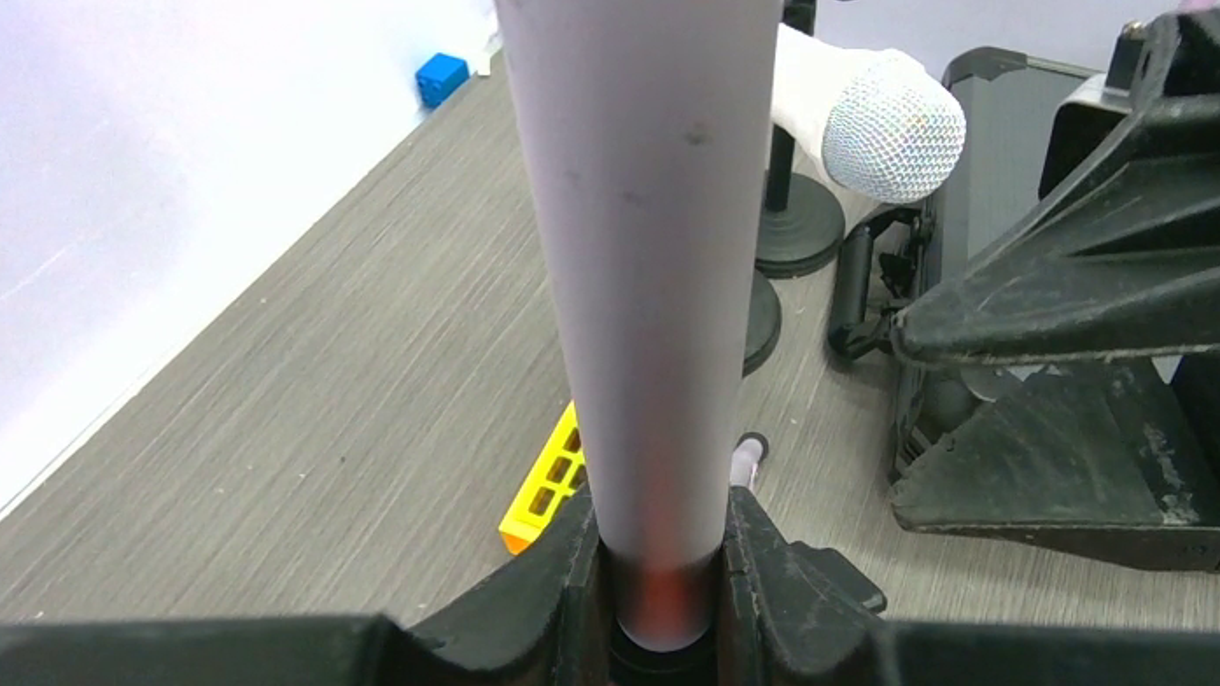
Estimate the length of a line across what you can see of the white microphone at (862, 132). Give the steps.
Real size ≈ 4.6 cm
Edge pixels: (851, 189), (878, 52)
Size in pixels = √((878 − 851)² + (189 − 52)²) = 140 px
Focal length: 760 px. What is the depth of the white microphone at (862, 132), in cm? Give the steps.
Depth = focal length × real size ÷ size in pixels = 760 × 4.6 ÷ 140 = 25.0 cm
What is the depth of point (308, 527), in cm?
45.1
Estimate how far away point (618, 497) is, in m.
0.096
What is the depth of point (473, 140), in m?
0.659
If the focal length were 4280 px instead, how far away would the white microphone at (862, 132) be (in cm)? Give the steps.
Depth = focal length × real size ÷ size in pixels = 4280 × 4.6 ÷ 140 = 140.6 cm
